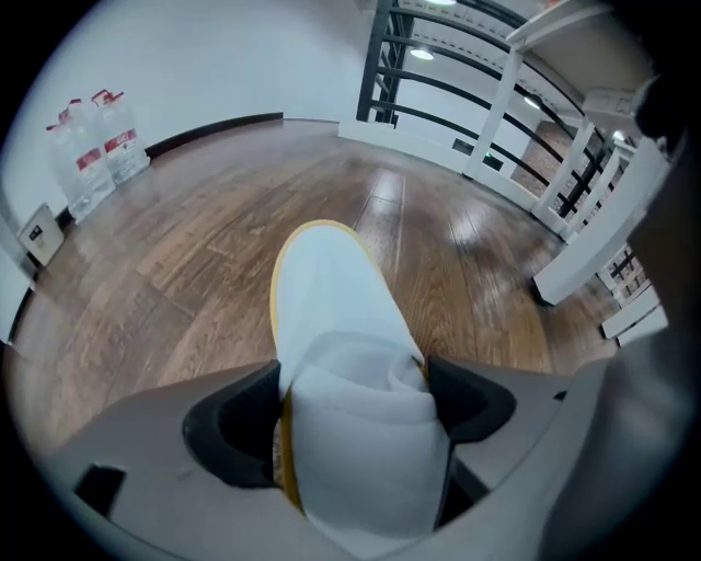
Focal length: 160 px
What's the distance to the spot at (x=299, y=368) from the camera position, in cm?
9.0 centimetres
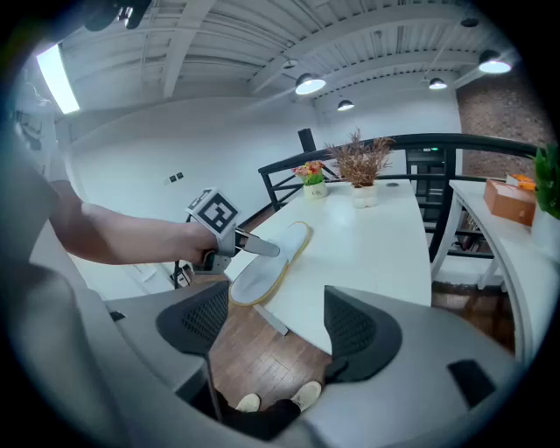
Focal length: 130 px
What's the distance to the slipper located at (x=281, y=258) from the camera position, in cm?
36.3 centimetres
